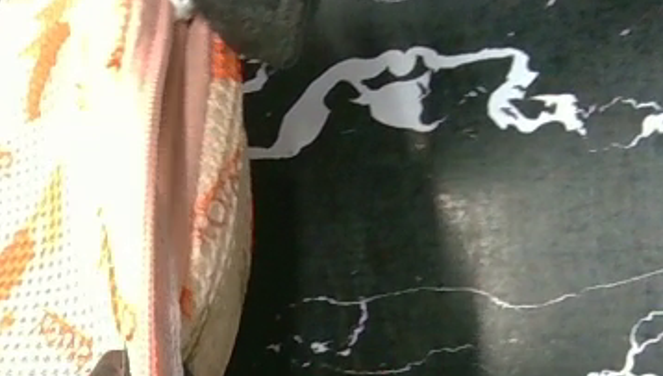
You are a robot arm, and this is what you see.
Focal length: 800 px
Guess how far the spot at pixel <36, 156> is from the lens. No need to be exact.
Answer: 7 inches
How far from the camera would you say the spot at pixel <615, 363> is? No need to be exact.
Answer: 8 inches
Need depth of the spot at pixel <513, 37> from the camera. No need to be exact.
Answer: 9 inches
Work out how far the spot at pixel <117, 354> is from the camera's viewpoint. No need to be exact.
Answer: 5 inches
